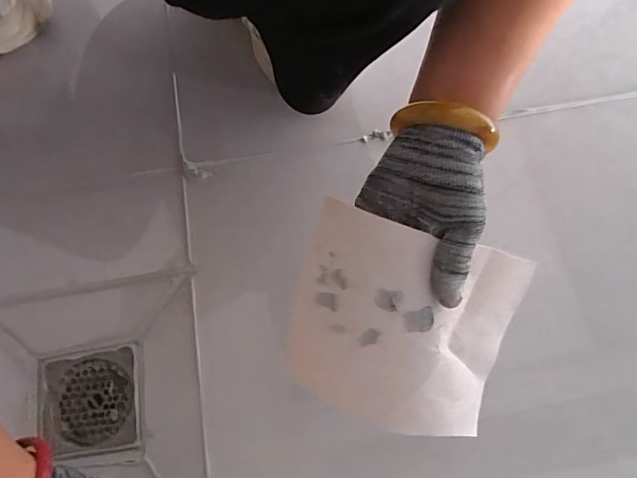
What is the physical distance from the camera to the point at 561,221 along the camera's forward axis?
503 mm

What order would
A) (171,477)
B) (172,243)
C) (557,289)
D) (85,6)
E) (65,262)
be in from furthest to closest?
(85,6) → (172,243) → (65,262) → (557,289) → (171,477)

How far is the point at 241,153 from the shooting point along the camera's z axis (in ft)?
1.697

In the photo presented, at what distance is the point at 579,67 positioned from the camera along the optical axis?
0.528m

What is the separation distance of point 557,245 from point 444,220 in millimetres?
274

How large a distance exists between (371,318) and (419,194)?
90 millimetres

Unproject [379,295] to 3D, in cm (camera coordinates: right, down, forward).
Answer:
(4.1, 3.8, 31.3)

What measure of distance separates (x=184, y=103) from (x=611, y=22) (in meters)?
0.505

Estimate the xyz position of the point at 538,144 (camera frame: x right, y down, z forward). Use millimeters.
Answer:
(255, -110, 534)

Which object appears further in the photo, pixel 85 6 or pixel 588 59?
pixel 85 6

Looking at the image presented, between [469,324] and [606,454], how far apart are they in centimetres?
23.7

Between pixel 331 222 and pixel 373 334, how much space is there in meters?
0.083

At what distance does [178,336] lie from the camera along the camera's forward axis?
0.453m

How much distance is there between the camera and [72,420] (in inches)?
17.61

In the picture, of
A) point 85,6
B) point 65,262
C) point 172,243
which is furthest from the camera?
point 85,6

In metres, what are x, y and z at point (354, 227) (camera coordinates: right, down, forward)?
(0.025, -0.008, 0.319)

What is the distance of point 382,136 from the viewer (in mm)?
506

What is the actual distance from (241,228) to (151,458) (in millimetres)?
234

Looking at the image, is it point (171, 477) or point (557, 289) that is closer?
point (171, 477)

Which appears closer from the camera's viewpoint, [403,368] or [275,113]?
[403,368]

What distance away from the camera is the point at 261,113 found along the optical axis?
1.770ft

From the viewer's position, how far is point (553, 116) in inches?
20.69

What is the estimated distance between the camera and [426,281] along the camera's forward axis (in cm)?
31.3
